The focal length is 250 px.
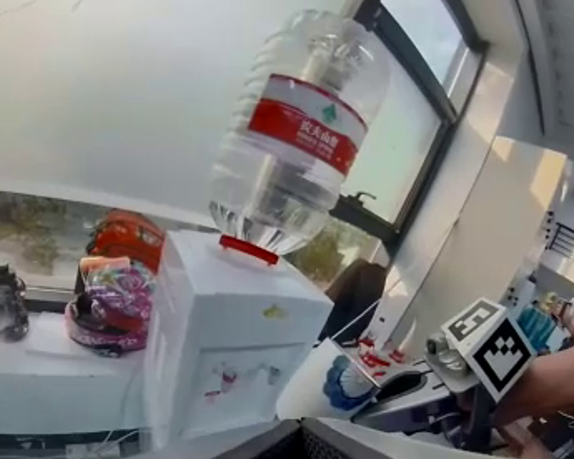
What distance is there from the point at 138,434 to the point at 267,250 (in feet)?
2.85

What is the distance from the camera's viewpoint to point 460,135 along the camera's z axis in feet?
4.50

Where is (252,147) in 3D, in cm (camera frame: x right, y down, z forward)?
(-5.5, -13.1, 40.4)

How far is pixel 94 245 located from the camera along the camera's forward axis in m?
0.69

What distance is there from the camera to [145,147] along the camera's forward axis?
0.80 metres

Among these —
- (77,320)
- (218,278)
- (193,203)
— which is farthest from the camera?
(193,203)

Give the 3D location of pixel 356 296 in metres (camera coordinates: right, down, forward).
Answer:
(0.348, 0.327, 1.181)

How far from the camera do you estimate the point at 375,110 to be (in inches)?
17.98

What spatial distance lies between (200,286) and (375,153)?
1.16m

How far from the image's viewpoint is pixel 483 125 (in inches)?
49.89

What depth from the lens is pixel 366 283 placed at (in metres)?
1.20

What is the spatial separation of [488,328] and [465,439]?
0.13 m

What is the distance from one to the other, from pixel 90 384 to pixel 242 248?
631 mm

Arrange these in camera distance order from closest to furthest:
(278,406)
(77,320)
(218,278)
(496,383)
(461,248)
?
(496,383) < (278,406) < (218,278) < (77,320) < (461,248)

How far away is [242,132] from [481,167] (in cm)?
143.0

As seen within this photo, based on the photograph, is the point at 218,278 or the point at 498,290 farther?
the point at 498,290

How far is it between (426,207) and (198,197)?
126.4 cm

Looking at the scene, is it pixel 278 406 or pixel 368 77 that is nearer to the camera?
pixel 278 406

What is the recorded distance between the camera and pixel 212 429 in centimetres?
46.4

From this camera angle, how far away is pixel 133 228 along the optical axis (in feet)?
2.45

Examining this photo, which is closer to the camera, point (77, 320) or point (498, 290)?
point (77, 320)

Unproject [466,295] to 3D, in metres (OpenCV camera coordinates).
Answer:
(0.938, 0.303, 1.097)

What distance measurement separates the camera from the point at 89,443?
0.53 meters
